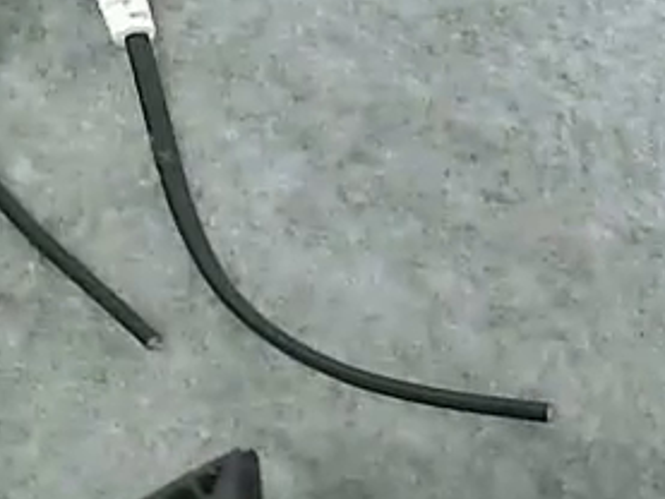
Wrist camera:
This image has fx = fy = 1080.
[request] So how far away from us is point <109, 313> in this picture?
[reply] ~19.6 centimeters
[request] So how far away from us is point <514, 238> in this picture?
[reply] ~22.8 centimeters
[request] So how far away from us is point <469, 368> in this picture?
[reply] ~20.9 centimeters
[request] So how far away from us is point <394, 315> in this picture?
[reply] ~21.1 centimeters
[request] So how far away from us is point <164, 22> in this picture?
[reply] ~23.7 centimeters
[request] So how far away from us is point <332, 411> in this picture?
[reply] ~19.7 centimeters
